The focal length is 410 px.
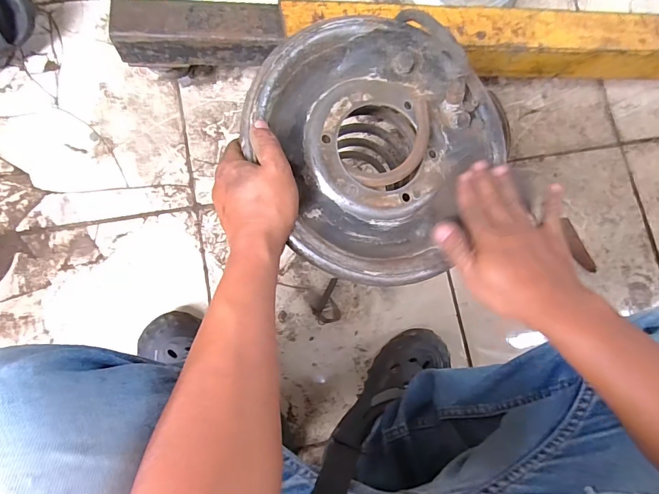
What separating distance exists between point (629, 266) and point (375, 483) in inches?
24.80

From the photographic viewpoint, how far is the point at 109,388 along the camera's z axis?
0.242 meters

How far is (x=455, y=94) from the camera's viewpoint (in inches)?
16.48

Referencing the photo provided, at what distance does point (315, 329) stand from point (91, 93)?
0.536 meters

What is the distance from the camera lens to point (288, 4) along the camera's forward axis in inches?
22.11

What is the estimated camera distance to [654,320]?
1.338ft

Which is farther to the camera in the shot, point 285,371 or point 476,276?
point 285,371

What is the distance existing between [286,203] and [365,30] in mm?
211

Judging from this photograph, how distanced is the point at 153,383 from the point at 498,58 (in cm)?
63.5

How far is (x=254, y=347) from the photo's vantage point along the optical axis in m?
0.276

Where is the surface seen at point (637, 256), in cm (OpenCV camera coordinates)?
(57.7, 1.8, 79.6)

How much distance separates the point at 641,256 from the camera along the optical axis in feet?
2.613

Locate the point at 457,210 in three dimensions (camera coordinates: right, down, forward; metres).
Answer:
(0.127, -0.037, 0.413)

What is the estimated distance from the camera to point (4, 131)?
0.632m

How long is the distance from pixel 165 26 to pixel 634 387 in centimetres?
63.0

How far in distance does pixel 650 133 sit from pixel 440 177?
2.177 ft

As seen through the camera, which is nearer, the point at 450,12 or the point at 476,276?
the point at 476,276

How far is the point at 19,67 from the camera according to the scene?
25.59 inches

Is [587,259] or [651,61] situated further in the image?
[587,259]

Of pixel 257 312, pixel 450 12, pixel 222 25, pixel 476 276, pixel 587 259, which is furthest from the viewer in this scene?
pixel 587 259

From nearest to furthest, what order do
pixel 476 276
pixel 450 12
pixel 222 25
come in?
1. pixel 476 276
2. pixel 222 25
3. pixel 450 12

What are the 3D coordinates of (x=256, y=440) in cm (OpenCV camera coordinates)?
(-4.4, 11.5, 24.2)

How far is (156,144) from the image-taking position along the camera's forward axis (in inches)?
26.40
